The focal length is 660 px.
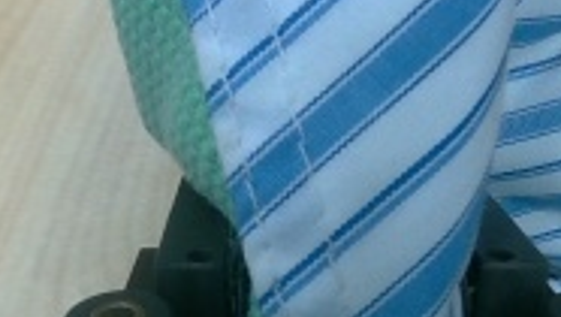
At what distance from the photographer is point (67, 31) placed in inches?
7.89

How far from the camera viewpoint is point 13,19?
0.203 meters

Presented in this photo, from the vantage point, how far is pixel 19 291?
0.601 feet

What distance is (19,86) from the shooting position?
0.198 m

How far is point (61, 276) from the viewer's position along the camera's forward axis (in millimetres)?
183

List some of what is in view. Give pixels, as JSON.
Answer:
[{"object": "blue-striped cloth", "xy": [393, 101]}]

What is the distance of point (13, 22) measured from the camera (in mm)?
203

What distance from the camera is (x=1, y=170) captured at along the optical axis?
19.2 centimetres

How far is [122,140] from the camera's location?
19.1 centimetres
